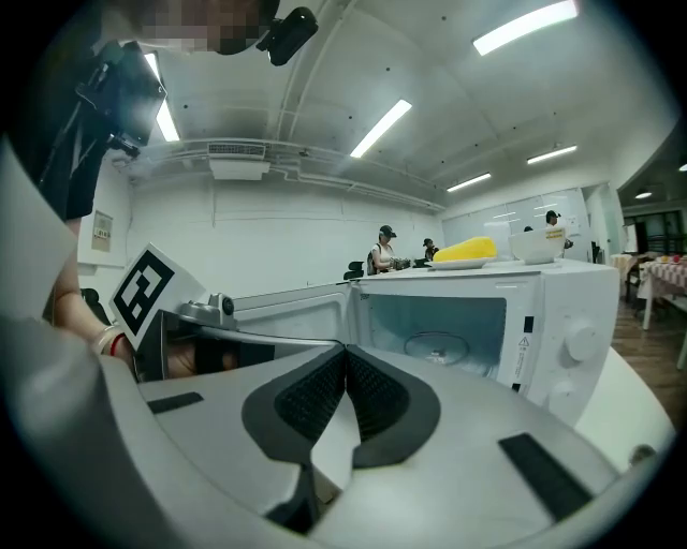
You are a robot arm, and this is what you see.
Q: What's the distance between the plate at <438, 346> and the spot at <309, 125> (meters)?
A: 3.53
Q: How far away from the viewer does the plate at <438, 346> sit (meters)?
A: 0.38
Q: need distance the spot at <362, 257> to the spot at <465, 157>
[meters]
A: 3.74
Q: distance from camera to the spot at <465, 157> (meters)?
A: 3.03
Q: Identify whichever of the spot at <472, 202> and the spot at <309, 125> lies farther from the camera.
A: spot at <472, 202>
